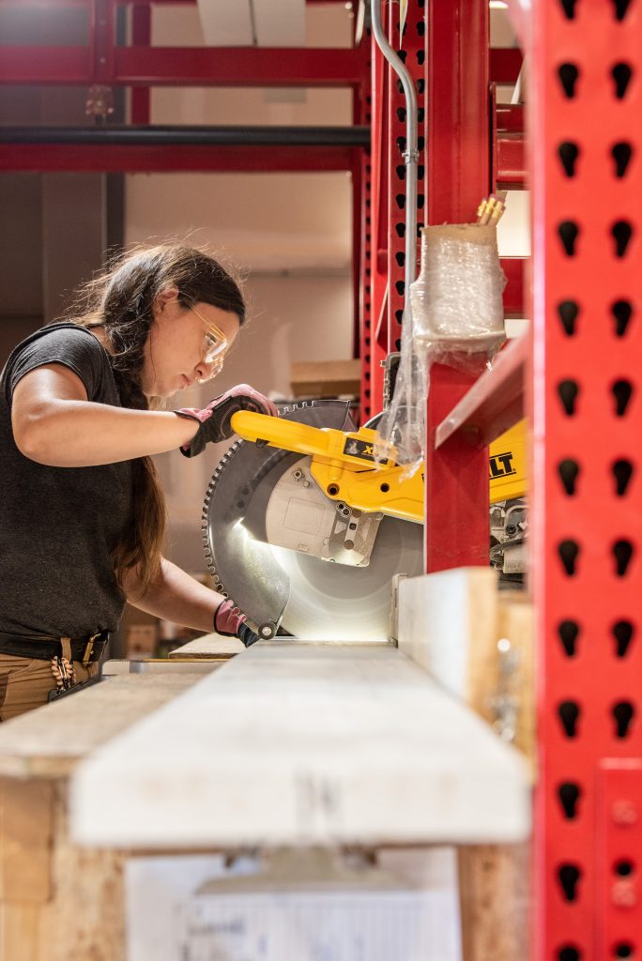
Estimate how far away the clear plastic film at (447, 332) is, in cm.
133.5
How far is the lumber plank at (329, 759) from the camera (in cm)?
59.3
